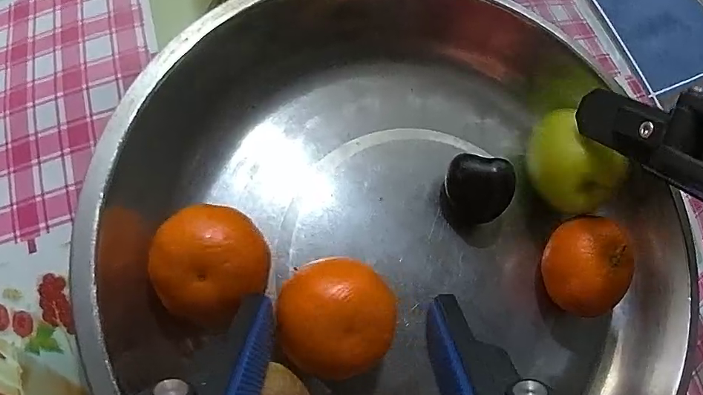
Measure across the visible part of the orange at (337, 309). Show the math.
Actual span ≈ 3.6 cm
Edges: (337, 257), (337, 382)
Span in pixels = 382 - 257 = 125 px
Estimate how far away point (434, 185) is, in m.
0.17
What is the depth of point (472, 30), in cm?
18.3
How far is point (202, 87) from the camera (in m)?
0.14
